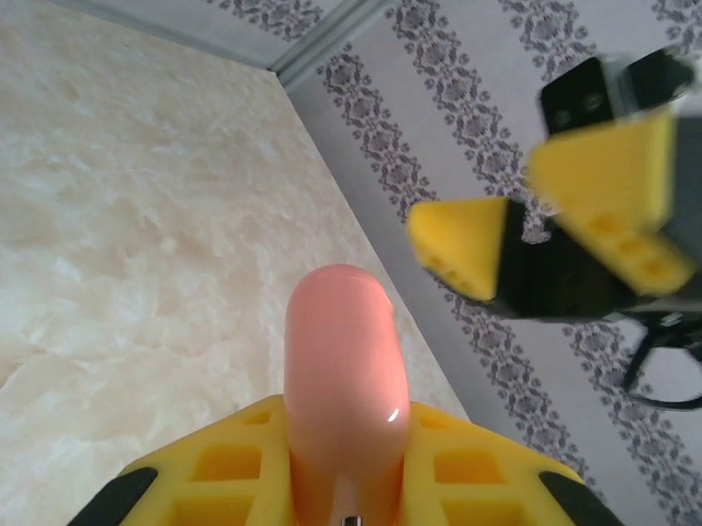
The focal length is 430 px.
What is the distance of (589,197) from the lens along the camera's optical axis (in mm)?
128

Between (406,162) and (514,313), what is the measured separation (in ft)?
1.547

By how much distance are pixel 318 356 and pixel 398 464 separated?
21mm

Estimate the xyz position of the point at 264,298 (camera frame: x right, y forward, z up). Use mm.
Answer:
(-70, 384, -28)

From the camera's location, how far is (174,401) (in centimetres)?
26.6

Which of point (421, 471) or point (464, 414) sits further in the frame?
point (464, 414)

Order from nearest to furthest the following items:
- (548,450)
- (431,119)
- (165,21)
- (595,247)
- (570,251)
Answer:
(595,247)
(570,251)
(165,21)
(431,119)
(548,450)

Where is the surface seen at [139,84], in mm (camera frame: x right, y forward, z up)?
(-178, 374, 159)

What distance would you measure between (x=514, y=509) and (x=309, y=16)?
681 mm

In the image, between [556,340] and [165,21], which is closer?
[165,21]

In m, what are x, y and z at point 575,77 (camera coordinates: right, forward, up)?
(0.117, 0.215, 0.096)

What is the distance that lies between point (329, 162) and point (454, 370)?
0.400m

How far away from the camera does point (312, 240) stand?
50.2cm

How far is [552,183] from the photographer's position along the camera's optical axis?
13.3 centimetres

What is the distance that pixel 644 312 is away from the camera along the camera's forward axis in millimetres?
187

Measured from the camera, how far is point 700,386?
0.576 m

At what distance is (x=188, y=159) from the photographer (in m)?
0.384

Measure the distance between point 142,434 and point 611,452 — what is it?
0.684m

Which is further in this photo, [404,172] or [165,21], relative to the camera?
[404,172]

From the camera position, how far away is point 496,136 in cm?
60.9

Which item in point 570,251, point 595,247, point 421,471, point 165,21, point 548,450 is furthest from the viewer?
point 548,450

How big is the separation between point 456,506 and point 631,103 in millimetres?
214

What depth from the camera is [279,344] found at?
1.219 ft
